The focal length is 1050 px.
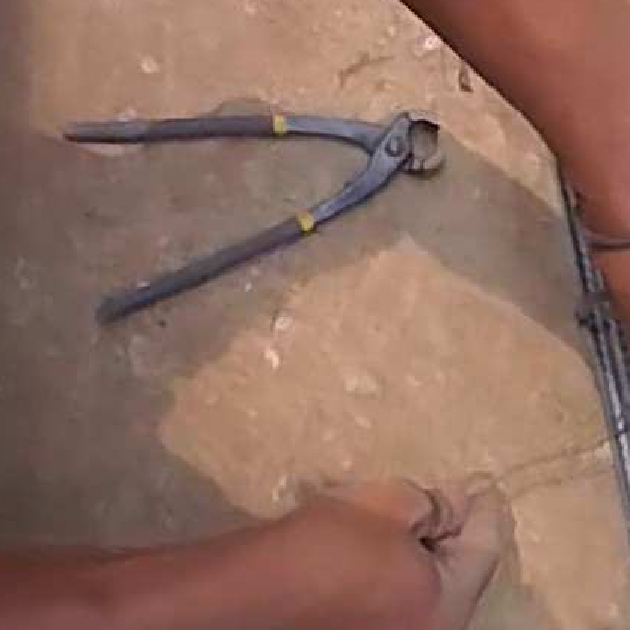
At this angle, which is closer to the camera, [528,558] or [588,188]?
[588,188]

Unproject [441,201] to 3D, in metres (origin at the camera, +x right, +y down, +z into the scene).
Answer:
(0.074, -0.068, 0.616)

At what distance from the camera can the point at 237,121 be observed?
0.60 meters

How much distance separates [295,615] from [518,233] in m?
0.27

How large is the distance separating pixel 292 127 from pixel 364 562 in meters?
0.26

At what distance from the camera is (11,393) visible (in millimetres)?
580

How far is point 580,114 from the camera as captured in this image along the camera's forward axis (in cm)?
32.3

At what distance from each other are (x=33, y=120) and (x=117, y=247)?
0.300 feet

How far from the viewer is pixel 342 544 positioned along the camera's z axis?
444 millimetres

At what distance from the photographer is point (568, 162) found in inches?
13.52

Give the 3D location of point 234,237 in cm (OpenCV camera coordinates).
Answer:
(-4.6, -4.5, 59.6)

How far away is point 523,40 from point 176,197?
1.068 ft

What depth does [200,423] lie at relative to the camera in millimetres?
587

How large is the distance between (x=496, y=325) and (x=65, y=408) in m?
0.24

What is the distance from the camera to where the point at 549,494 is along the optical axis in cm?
59.1

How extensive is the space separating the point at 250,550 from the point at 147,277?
0.20m

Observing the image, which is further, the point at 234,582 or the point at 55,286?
the point at 55,286

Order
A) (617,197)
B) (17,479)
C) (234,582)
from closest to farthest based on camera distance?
1. (617,197)
2. (234,582)
3. (17,479)

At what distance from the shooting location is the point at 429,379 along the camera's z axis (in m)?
0.59

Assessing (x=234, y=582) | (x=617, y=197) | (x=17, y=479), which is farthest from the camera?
(x=17, y=479)

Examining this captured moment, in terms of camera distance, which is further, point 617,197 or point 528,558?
point 528,558

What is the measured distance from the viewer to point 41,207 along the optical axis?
59.7 cm

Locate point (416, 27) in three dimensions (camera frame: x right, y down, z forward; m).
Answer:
(0.059, -0.169, 0.603)
